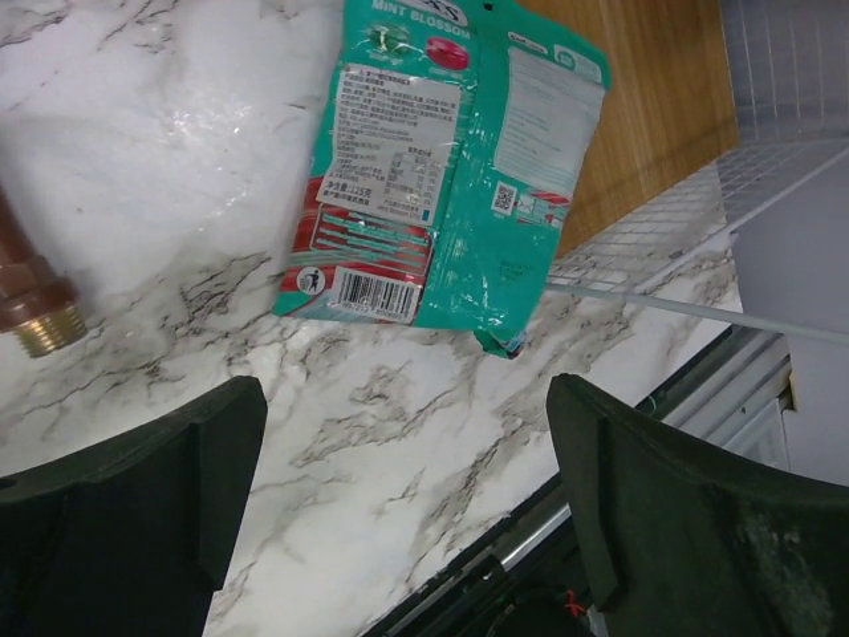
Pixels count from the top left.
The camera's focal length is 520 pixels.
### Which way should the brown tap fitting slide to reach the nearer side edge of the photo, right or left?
left

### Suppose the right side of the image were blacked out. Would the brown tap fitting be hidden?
no

